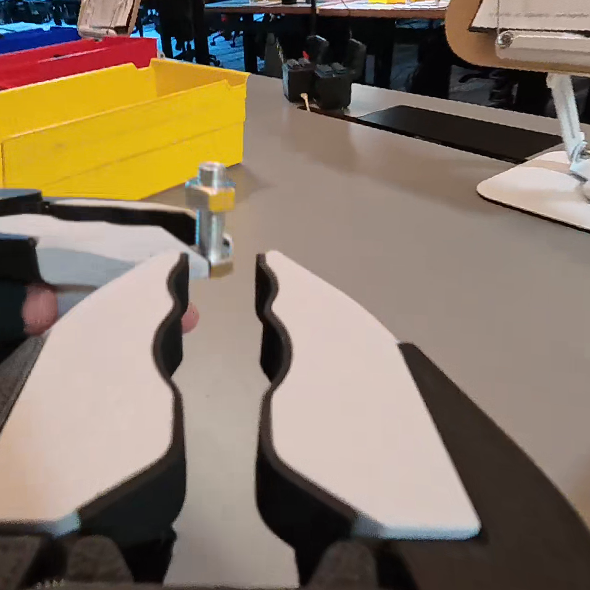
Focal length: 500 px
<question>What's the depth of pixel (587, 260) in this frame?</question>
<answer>41.3 centimetres or so.</answer>
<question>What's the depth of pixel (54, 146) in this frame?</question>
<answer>41.6 centimetres or so.</answer>
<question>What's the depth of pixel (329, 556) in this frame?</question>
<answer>6.2 centimetres or so.</answer>
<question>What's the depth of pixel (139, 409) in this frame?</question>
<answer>7.8 centimetres or so.</answer>
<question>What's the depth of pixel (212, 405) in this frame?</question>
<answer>28.3 centimetres or so.</answer>
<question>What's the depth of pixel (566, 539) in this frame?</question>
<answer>7.0 centimetres or so.</answer>
